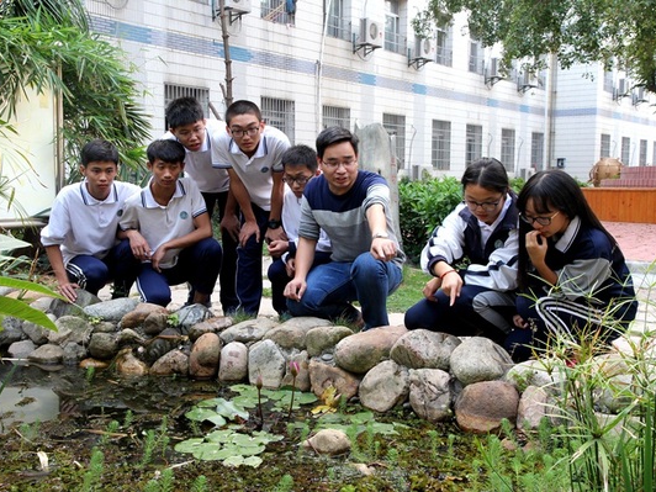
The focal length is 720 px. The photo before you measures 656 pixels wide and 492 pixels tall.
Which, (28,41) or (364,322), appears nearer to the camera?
(364,322)

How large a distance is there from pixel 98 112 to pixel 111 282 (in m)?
2.48

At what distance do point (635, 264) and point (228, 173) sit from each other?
502 cm

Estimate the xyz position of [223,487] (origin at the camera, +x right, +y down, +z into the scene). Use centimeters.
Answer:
(-32, 75, 223)

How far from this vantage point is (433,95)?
21168 mm

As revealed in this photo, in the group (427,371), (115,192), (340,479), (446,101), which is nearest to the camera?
(340,479)

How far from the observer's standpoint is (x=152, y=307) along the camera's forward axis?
382 cm

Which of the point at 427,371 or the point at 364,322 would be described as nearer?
the point at 427,371

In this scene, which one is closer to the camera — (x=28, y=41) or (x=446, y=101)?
(x=28, y=41)

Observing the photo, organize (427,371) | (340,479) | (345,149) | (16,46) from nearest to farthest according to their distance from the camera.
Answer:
(340,479) → (427,371) → (345,149) → (16,46)

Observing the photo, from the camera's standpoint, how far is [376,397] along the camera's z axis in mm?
3041

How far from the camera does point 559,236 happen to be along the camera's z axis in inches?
115

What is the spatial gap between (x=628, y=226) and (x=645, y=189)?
1162 mm

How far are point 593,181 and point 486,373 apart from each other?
1821 cm

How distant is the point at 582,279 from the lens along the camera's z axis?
2.90 m

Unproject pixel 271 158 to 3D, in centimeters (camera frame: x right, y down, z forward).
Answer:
(-34, -53, 431)

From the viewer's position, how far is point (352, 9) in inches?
709

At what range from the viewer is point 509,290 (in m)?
3.21

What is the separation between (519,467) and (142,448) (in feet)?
4.23

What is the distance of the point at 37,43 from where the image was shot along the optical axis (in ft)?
19.5

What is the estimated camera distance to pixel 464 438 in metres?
2.69

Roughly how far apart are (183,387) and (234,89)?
1212 cm

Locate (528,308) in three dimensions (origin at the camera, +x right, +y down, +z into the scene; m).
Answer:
(0.85, 0.27, 3.07)
